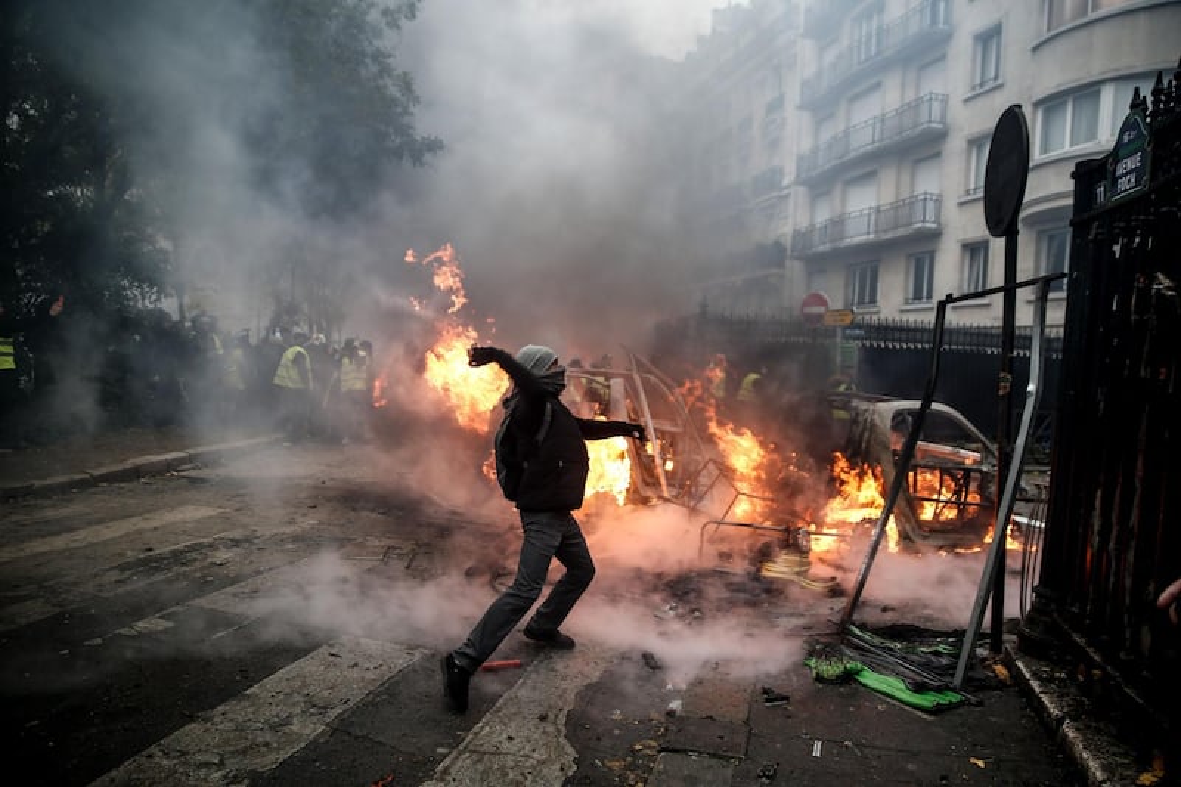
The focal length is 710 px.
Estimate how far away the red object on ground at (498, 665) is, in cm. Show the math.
Opposite edges: (479, 668), (521, 662)
Physical size ~ 21.8 cm
Size in pixels = sqrt((521 - 479)**2 + (668 - 662)**2) = 42 px
Depth = focal length * physical size / size in pixels = 710 * 21.8 / 42 = 368.5 cm
